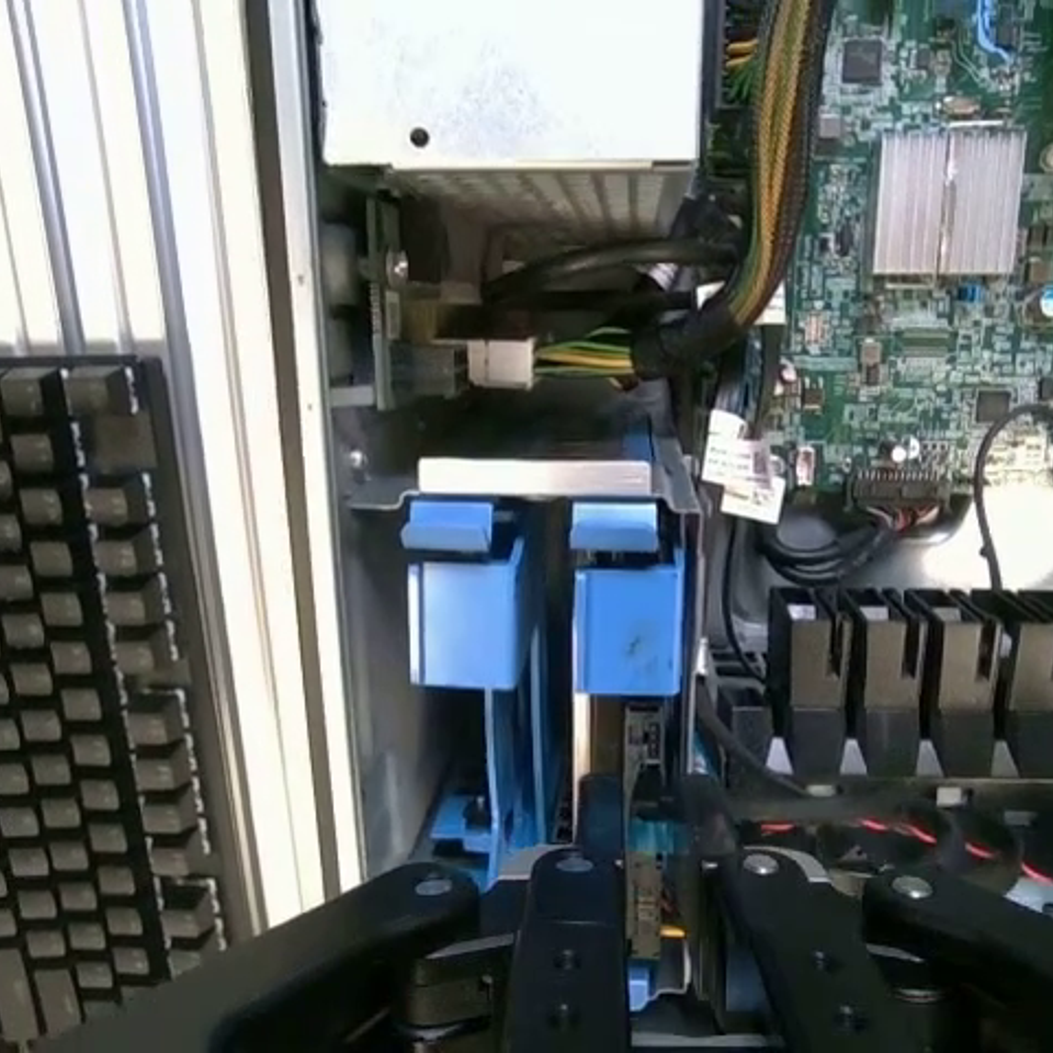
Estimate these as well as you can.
Q: What's the distance to the black keyboard at pixel column 51, row 722 from the camera position?
A. 72.4 cm B. 15.0 cm C. 33.0 cm
A: C
Q: How wide does the hand have to open to take the small silver heatsink at pixel column 948, row 185?
A. 6.6 cm B. 4.4 cm C. 10.0 cm
A: B
